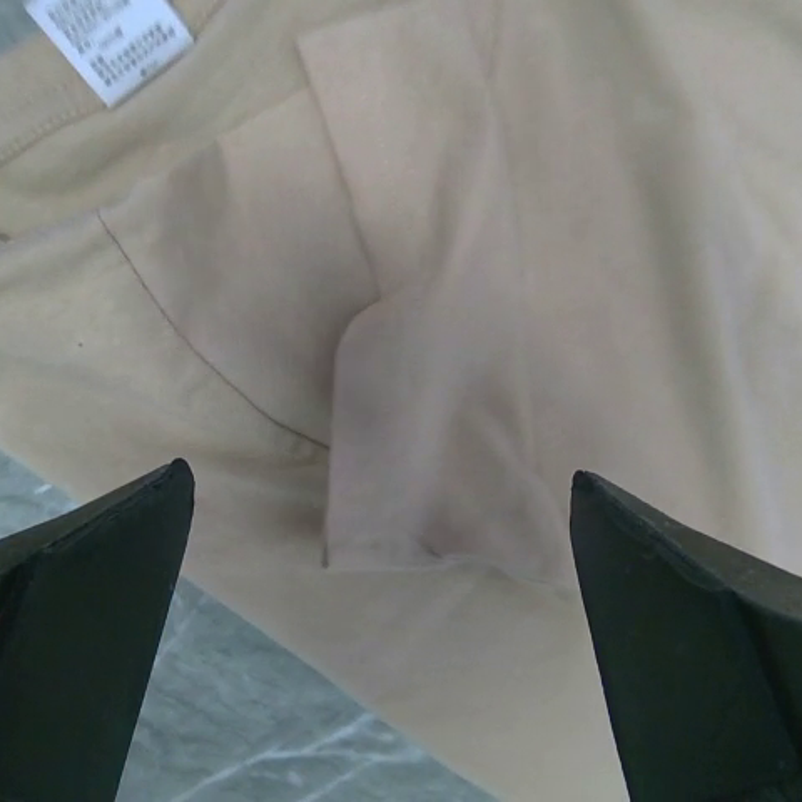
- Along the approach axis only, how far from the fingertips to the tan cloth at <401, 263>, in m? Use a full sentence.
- To be level with the tan cloth at <401, 263>, the gripper must still advance 0.093m.
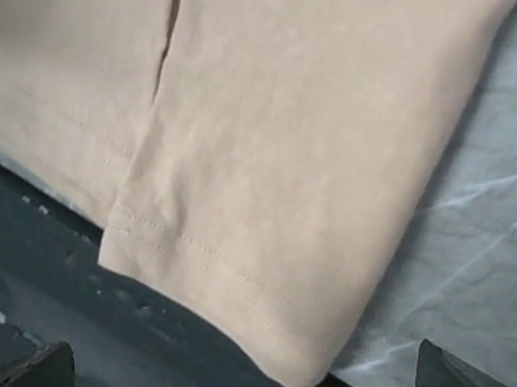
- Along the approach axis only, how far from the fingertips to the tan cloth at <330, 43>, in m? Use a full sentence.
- To be level with the tan cloth at <330, 43>, the gripper must still advance 0.082m.
